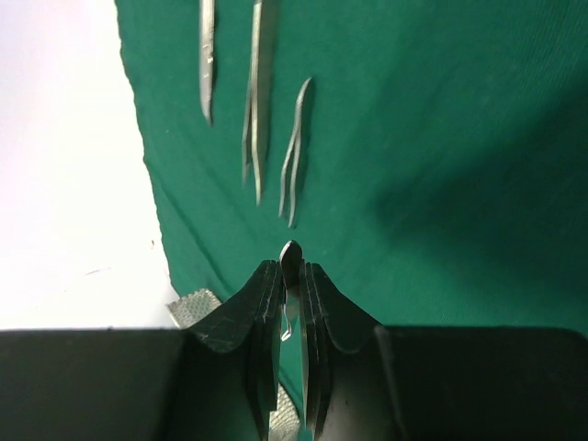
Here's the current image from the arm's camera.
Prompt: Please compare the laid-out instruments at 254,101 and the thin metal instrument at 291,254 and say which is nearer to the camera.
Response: I'd say the thin metal instrument.

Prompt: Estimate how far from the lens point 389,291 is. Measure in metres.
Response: Roughly 0.168 metres from the viewpoint.

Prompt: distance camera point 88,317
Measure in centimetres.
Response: Roughly 93.8 centimetres.

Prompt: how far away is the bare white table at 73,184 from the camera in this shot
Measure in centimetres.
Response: I'd say 65.1 centimetres.

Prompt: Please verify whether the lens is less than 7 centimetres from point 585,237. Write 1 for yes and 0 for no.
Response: 0

